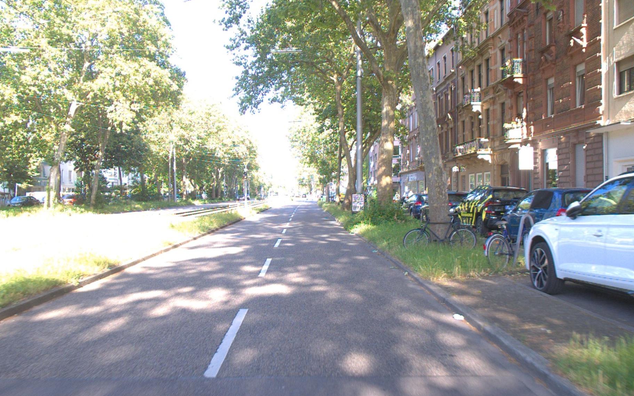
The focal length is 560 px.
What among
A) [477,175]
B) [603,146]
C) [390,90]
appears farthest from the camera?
[477,175]

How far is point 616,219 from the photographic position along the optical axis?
654 cm

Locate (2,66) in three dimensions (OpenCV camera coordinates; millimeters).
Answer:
(-19456, -7732, 34819)

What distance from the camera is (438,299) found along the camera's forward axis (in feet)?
27.3

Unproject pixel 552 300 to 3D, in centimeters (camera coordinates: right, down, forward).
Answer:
(314, 130, 750)

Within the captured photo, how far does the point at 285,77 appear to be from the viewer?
37.3 m

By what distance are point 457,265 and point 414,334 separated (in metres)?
4.03

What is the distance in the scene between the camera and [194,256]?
46.4 feet

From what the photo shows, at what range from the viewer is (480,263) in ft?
33.5

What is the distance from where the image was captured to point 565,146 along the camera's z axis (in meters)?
29.2

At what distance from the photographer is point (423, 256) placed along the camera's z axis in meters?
12.0

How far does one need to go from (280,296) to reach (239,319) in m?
1.67

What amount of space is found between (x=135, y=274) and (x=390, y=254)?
608 centimetres

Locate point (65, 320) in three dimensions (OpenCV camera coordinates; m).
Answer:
(-3.11, 1.44, 6.94)

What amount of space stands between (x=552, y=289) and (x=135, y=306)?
5846 millimetres

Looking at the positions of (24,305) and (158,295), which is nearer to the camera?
(24,305)

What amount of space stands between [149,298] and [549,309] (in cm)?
555

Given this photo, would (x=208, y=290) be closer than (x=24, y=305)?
No

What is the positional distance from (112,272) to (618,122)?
22.3 meters

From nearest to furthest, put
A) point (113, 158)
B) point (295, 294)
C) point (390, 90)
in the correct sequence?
point (295, 294) → point (390, 90) → point (113, 158)

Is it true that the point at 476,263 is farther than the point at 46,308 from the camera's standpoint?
Yes

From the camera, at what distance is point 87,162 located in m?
64.8

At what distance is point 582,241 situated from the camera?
23.1 ft
